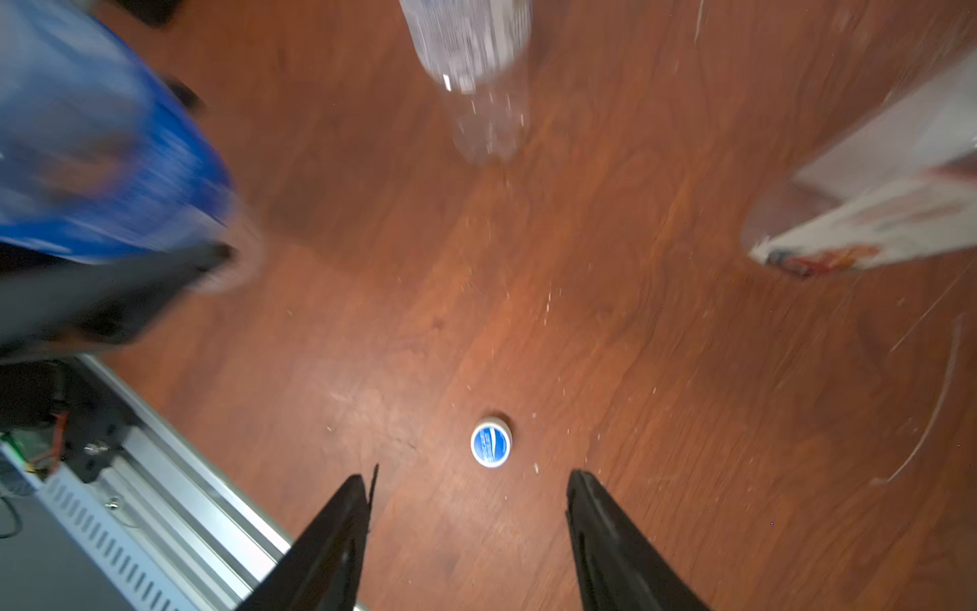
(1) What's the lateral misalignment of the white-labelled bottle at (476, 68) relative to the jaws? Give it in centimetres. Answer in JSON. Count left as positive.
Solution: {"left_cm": -0.1}
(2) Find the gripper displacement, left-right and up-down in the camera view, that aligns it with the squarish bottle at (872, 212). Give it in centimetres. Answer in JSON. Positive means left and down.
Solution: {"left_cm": -18.2, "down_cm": -5.1}
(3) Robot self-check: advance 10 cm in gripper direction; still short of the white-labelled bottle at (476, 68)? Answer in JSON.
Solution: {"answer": true}
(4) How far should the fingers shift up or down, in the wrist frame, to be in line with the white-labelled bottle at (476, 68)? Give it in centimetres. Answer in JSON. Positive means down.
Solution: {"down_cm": -10.9}
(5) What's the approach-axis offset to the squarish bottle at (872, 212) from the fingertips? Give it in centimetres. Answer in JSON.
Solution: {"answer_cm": 9.5}
